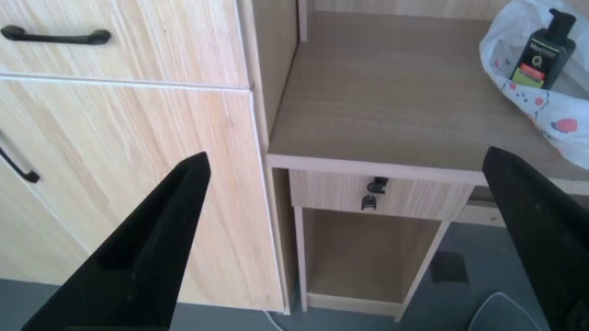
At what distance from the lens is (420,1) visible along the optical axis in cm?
78.1

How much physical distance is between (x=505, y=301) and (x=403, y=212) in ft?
2.346

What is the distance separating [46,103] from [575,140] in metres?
0.752

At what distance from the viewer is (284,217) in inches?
28.55

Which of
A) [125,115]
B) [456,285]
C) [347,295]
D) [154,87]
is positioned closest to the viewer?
[154,87]

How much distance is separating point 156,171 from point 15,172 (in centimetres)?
27.1

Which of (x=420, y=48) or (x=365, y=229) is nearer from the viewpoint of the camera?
(x=420, y=48)

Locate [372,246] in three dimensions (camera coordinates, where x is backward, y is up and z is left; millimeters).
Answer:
(-1078, -250, -241)

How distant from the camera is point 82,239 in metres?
0.817

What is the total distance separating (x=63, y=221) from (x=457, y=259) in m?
1.107

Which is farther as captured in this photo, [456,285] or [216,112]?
[456,285]

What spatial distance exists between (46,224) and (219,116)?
0.555m

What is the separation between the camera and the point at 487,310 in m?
1.040

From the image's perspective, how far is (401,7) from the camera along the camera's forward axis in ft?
2.607

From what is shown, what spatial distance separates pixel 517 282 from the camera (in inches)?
42.65

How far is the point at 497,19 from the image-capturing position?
643 millimetres

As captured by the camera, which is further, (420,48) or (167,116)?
(420,48)

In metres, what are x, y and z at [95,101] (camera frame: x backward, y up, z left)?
(-0.505, 0.087, 0.270)

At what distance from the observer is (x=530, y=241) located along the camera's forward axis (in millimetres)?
97

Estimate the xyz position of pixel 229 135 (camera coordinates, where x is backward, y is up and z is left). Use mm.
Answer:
(-520, 42, 91)

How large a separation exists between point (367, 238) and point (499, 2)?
2.309 feet

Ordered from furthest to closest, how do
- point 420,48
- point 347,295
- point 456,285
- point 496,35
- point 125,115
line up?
point 456,285 > point 347,295 > point 420,48 > point 496,35 > point 125,115

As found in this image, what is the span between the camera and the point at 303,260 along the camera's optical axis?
2.716 feet
